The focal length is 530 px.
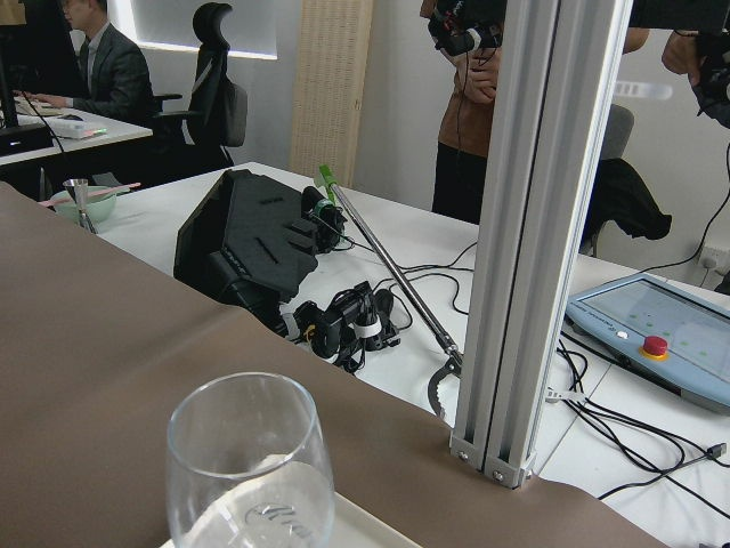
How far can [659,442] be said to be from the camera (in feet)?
2.06

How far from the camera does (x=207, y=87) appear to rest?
2.65 m

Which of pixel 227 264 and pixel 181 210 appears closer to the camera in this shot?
pixel 227 264

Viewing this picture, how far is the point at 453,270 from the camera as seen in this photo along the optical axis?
40.23 inches

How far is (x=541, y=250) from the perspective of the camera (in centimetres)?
35.0

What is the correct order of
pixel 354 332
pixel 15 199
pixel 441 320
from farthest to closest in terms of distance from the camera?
pixel 15 199 → pixel 441 320 → pixel 354 332

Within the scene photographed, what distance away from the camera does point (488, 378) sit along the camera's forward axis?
40.9cm

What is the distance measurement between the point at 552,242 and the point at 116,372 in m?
0.47

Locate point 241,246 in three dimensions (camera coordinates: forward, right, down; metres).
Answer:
(0.764, -0.181, -0.038)

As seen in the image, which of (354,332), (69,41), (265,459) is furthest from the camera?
(69,41)

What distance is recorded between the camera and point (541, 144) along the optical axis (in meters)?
0.32

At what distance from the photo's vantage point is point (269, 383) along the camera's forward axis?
0.25 meters

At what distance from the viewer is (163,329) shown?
2.095 feet

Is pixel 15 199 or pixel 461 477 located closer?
pixel 461 477

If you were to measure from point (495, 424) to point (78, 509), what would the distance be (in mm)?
338

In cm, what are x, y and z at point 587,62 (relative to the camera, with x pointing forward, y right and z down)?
(29.1, 12.2, -11.6)

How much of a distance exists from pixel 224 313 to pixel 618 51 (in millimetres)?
515

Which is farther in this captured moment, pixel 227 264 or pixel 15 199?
pixel 15 199

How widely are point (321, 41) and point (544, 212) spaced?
2485mm

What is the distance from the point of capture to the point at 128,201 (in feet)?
4.32

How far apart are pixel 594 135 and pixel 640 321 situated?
0.59 metres

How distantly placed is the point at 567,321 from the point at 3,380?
77.3 centimetres

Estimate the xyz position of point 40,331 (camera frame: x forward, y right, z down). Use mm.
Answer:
(630, -390, 71)
